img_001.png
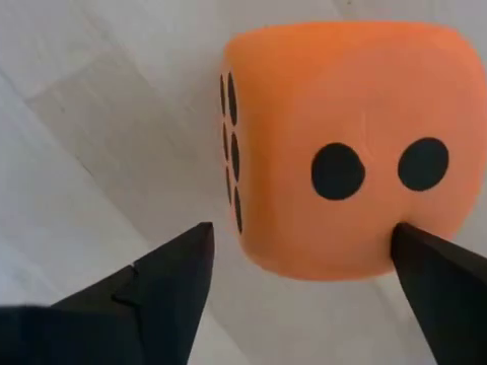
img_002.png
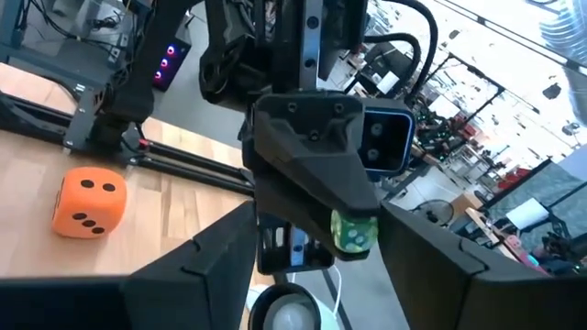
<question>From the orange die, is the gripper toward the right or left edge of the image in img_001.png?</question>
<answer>left</answer>
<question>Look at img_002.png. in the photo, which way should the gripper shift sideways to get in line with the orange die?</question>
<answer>left</answer>
